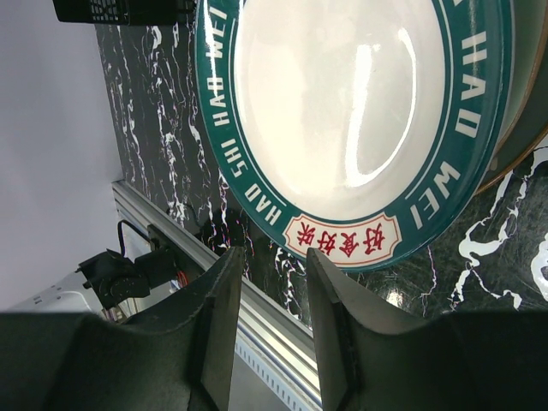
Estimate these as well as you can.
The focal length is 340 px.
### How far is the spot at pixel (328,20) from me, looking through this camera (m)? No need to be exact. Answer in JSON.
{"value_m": 0.18}

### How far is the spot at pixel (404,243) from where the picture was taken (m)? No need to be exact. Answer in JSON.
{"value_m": 0.15}

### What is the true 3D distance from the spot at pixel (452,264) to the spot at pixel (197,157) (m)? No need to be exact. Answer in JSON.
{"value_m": 0.34}

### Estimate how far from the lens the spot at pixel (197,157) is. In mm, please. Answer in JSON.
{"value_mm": 452}

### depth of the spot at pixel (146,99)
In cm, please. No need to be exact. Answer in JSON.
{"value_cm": 52}

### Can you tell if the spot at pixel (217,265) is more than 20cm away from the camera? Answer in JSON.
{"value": false}

